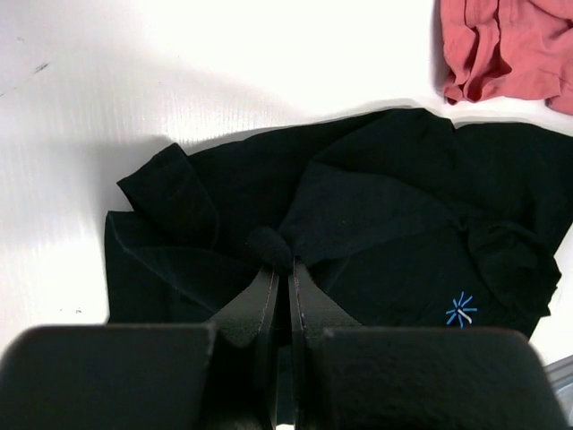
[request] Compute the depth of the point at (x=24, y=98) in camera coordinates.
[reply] approximately 23.1 cm
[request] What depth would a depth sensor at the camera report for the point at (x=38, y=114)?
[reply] approximately 23.6 cm
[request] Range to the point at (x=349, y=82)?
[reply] approximately 32.1 cm
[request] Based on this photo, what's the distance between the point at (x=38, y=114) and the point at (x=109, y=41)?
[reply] approximately 6.9 cm
